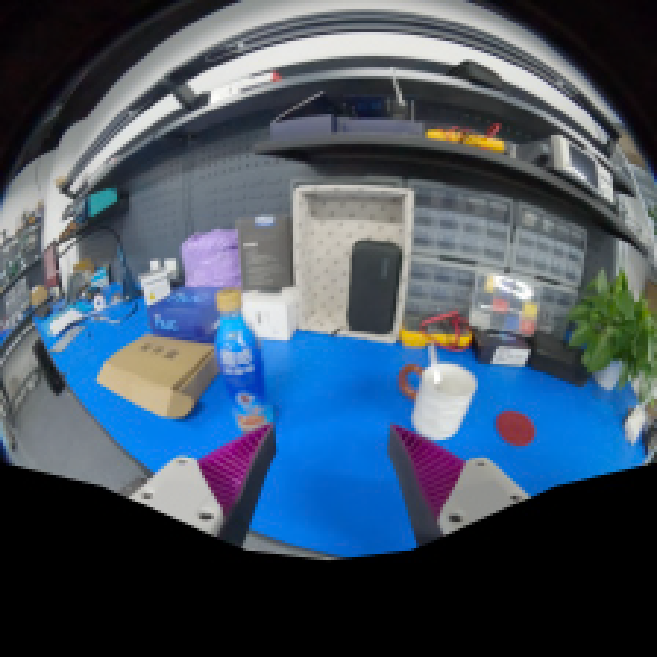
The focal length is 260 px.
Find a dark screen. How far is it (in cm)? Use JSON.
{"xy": [359, 271], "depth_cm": 54.4}
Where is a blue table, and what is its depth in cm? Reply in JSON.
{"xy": [338, 441], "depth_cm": 35.1}
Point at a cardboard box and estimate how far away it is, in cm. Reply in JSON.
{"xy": [156, 373], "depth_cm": 36.9}
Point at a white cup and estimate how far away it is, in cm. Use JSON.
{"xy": [444, 397], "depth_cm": 30.0}
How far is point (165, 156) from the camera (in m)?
0.770
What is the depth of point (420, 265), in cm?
59.0
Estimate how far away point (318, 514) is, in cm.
24.5
